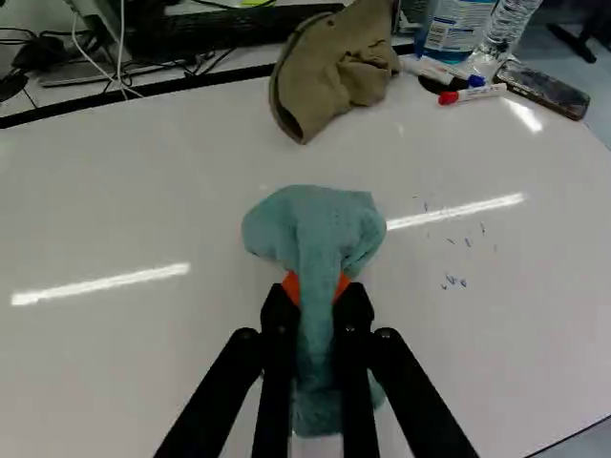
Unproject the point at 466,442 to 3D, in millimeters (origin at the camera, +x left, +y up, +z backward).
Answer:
(-53, -72, -77)

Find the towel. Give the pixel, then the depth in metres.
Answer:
[314, 230], 0.140 metres

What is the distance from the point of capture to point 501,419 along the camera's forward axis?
20.4cm

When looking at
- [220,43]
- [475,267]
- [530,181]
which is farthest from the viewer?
[220,43]

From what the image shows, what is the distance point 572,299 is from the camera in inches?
9.77

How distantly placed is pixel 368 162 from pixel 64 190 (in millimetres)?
429

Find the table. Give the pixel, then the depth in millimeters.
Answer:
(125, 219), 291 millimeters

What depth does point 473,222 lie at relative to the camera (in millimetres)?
290

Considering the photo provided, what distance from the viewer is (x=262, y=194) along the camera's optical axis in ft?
1.016

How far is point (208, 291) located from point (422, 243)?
0.845 feet

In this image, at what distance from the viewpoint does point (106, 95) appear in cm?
40.4

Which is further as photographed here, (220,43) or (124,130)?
(220,43)

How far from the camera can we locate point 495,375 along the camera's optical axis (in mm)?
219

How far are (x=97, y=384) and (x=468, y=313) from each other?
0.382 meters

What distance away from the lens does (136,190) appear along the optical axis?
0.312 metres

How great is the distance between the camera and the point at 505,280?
25.8cm

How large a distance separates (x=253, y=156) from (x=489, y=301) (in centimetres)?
35.5

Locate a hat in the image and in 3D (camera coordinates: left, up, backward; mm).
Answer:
(334, 72), at (-32, 263, -359)

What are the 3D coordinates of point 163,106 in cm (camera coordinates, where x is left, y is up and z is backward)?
(25.9, 22.6, -38.6)

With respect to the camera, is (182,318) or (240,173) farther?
(240,173)
